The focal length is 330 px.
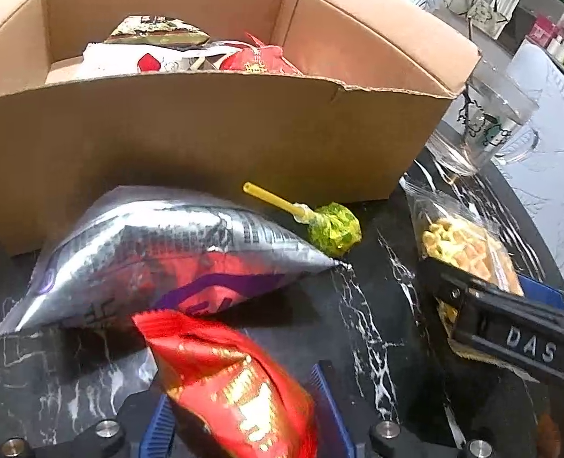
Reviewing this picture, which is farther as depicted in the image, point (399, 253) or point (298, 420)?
point (399, 253)

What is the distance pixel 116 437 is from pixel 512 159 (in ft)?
1.266

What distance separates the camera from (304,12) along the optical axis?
26.4 centimetres

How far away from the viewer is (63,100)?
3.08 inches

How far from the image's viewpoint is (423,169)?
10.48 inches

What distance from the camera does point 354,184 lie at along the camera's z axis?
0.184 metres

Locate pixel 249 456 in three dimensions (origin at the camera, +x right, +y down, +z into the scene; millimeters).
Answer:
(-7, 59, 71)

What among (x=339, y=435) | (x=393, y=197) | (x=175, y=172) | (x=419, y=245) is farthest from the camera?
(x=393, y=197)

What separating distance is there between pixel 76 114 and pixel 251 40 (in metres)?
0.291

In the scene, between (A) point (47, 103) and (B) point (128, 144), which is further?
(B) point (128, 144)

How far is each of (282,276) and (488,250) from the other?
0.136 metres

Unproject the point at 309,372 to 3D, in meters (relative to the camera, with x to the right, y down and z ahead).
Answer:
(0.013, 0.061, 0.132)

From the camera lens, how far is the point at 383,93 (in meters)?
0.126

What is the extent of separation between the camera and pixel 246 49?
6.91 inches

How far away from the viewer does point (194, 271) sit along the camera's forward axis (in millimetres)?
108

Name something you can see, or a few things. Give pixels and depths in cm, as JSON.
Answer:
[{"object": "green lollipop", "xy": [333, 226], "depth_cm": 15.6}, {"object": "red snack packet", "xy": [239, 394], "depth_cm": 7.9}, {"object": "silver snack bag", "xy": [160, 255], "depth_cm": 9.9}, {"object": "open cardboard box", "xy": [191, 132], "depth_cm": 11.0}]

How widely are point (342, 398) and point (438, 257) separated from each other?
118 millimetres

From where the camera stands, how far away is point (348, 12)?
0.713 feet
